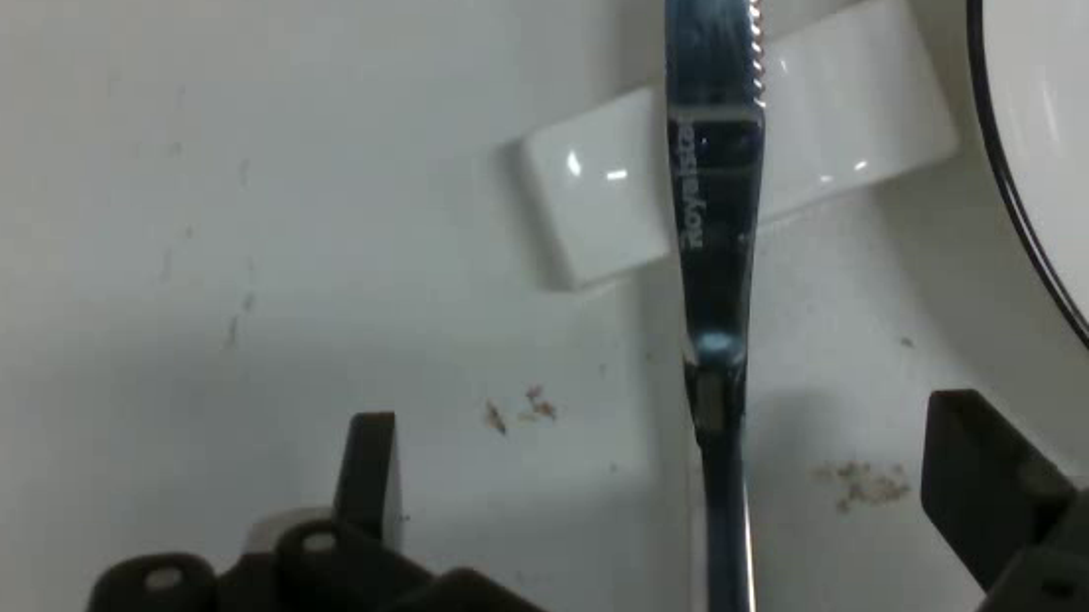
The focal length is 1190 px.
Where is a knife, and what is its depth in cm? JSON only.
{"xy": [711, 202], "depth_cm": 21.6}
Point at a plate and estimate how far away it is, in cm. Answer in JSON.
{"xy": [1034, 66], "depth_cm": 20.2}
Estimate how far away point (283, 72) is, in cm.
23.9
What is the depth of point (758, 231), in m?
0.229
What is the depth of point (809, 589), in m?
0.229
